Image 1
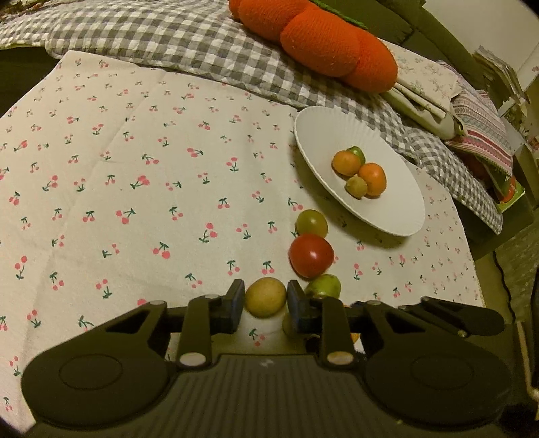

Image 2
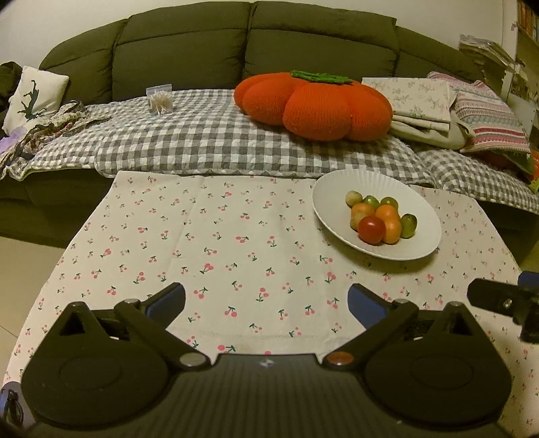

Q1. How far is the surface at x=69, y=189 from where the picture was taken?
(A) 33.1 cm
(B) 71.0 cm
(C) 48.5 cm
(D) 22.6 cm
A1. C

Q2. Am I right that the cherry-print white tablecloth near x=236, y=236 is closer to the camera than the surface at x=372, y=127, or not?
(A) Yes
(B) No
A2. A

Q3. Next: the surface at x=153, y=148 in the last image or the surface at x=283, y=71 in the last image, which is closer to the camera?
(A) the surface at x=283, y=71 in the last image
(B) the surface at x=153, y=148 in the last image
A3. B

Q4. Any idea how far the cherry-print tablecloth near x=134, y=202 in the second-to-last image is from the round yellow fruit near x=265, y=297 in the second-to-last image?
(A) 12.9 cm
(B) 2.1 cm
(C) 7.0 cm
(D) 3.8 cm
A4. A

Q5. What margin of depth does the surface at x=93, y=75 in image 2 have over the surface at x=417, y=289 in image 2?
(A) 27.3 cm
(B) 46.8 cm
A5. B

